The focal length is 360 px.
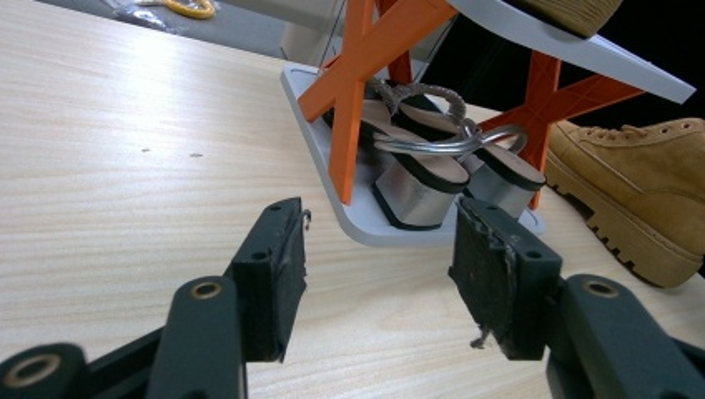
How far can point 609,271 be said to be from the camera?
1.290 feet

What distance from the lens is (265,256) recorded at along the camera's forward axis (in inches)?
2.88

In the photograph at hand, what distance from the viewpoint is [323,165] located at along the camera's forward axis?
1.007ft

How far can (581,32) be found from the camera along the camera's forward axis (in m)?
0.18

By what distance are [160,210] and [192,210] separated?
18 millimetres

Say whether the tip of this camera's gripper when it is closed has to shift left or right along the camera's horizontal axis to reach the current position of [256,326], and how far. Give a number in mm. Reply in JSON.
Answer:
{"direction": "left", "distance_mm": 29}

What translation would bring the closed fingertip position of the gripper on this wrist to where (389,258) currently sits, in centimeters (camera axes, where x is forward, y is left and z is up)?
(15.7, -1.9, -3.6)

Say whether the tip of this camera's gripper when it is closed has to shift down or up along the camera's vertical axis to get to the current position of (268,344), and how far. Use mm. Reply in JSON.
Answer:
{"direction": "down", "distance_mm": 23}

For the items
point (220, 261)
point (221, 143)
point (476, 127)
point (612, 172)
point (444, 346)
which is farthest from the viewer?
point (612, 172)

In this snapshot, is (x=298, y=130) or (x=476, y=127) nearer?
(x=476, y=127)

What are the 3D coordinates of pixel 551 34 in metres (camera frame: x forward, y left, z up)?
(0.180, -0.100, 0.083)

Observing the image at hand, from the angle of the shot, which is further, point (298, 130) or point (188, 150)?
point (298, 130)

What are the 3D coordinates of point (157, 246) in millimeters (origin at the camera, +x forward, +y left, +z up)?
(202, 110, -26)

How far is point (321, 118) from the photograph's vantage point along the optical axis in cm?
36.0

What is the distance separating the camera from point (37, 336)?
15.1 cm

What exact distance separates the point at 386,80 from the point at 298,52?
1677 millimetres

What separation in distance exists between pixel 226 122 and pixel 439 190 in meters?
0.19

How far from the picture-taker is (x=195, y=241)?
0.21 metres

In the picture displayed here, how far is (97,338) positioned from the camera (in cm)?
15.9

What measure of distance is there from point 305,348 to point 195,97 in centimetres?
24.3

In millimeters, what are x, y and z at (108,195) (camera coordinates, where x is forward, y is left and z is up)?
(214, 145, 3)

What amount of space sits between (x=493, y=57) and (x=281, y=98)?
1293 millimetres

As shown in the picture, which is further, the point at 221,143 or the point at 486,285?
the point at 221,143

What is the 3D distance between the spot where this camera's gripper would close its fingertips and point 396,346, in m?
0.13

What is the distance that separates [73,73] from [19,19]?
85 mm

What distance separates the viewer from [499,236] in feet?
0.27

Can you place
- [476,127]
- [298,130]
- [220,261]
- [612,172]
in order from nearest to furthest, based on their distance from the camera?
1. [220,261]
2. [476,127]
3. [298,130]
4. [612,172]
